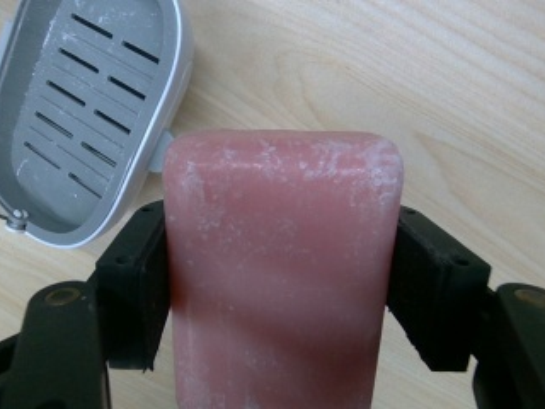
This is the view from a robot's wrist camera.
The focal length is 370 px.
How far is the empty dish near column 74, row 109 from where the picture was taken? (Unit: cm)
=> I'd estimate 16.4 centimeters.
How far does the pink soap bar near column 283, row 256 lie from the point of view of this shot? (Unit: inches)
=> Looks like 3.0 inches.
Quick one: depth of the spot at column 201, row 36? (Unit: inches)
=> That's 7.4 inches.
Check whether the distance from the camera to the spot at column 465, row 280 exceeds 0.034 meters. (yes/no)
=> Yes.
